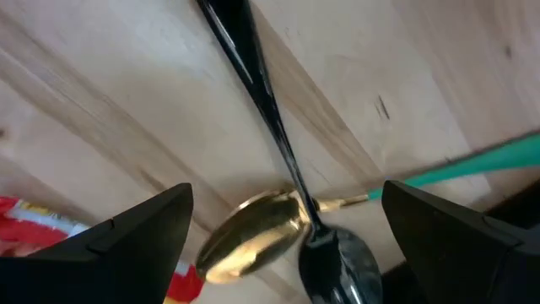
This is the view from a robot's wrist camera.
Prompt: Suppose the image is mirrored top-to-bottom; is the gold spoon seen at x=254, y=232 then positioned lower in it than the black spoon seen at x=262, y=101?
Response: No.

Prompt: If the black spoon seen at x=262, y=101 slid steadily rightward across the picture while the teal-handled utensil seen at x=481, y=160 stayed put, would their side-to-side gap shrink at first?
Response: Yes.

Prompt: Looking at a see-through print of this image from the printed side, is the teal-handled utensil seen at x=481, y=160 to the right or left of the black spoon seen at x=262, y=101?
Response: Right.

